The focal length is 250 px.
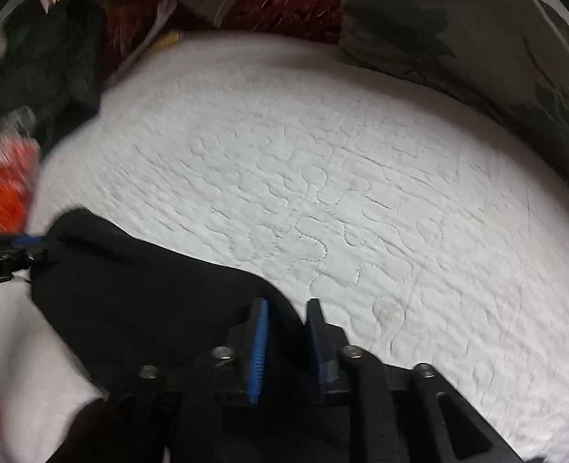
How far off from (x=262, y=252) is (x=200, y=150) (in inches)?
4.85

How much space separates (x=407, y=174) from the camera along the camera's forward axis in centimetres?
18.0

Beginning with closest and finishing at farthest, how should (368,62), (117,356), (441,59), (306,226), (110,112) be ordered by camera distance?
1. (117,356)
2. (306,226)
3. (441,59)
4. (368,62)
5. (110,112)

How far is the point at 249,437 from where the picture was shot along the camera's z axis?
0.294 feet

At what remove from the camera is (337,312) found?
0.143 metres

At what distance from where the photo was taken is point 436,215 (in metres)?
0.162

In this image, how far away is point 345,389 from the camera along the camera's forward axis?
6.2 cm

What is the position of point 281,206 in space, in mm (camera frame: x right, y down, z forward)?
(-2, -18, 178)

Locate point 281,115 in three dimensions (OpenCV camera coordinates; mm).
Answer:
(-3, -115, 224)

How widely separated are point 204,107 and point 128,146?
10.3 centimetres

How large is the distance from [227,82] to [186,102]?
5.8 centimetres

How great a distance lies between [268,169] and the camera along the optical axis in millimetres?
194

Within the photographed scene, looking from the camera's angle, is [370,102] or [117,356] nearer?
[117,356]

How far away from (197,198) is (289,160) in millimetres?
81

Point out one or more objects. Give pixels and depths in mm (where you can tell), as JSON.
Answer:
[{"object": "grey patterned pillow", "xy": [476, 48]}, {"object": "orange-red bag", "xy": [6, 183]}, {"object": "pants", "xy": [137, 287], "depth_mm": 135}]

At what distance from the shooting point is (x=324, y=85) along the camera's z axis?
0.244 metres

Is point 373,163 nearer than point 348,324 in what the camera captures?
No

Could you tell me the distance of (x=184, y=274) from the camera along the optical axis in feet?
0.457
